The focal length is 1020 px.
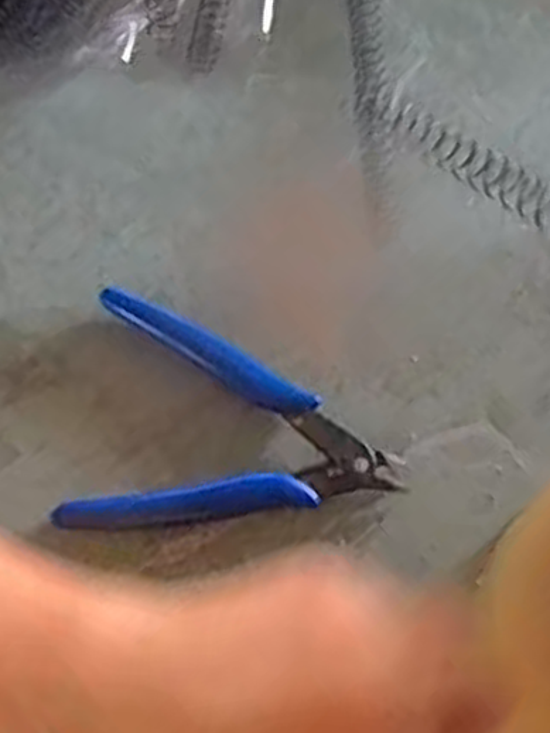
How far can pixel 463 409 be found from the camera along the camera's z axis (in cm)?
38.1

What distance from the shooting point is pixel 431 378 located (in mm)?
385

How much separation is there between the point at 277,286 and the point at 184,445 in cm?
7.1

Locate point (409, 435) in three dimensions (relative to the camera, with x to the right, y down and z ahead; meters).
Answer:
(0.050, 0.025, 0.379)

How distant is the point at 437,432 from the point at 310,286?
7.5 cm

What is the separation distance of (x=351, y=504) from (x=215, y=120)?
0.17 meters

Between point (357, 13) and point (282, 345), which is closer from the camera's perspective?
point (282, 345)

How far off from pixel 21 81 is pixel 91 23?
1.54 inches

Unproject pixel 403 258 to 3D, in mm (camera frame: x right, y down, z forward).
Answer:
(51, -43, 399)

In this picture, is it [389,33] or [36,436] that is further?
[389,33]

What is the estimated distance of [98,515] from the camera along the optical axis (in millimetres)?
368

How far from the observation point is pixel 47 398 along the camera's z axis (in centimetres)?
39.4

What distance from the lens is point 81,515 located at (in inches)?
14.51

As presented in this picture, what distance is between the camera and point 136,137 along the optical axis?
422mm

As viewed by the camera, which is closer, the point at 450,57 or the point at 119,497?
the point at 119,497

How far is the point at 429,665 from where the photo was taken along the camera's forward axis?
0.828 ft

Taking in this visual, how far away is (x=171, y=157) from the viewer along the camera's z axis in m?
0.42

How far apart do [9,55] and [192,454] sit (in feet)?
0.63

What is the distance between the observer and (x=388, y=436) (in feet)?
1.25

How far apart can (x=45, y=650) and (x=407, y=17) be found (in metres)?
0.30

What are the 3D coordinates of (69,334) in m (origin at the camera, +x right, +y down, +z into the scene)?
(-0.079, -0.013, 0.400)
